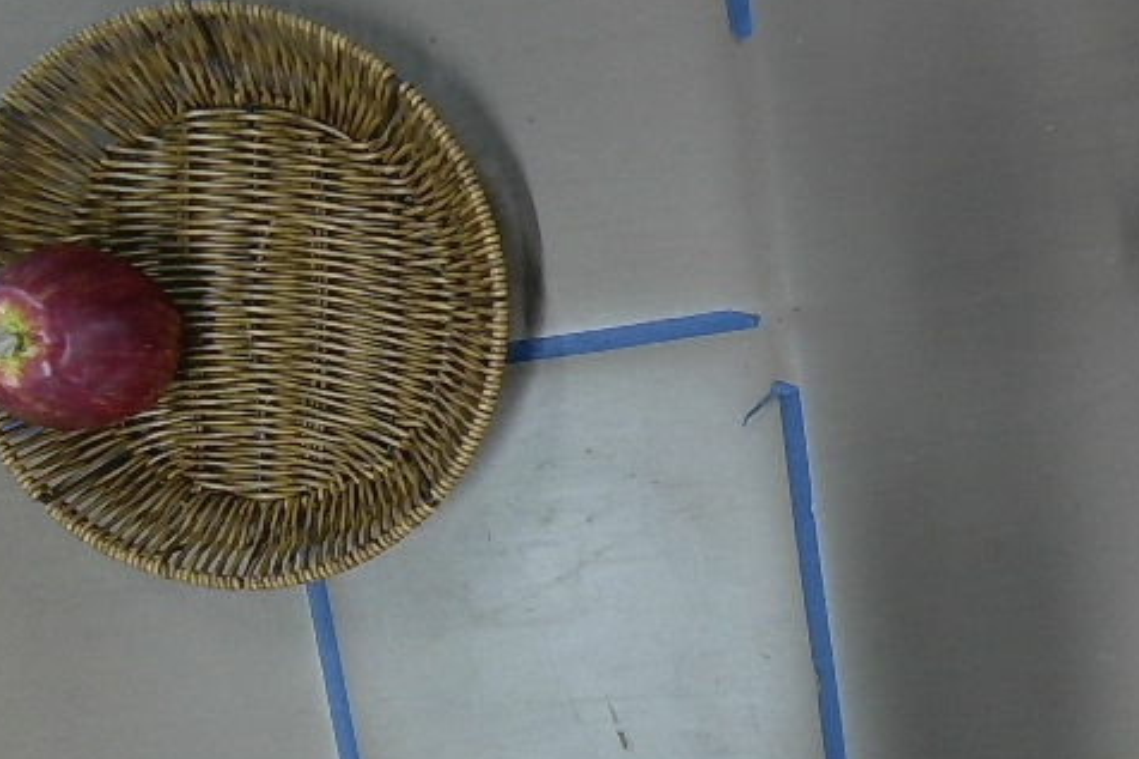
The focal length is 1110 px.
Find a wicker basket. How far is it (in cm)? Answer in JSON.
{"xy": [218, 142], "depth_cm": 48.9}
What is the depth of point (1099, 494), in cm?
50.0
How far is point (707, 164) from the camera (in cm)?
49.0
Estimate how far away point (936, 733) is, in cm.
51.9
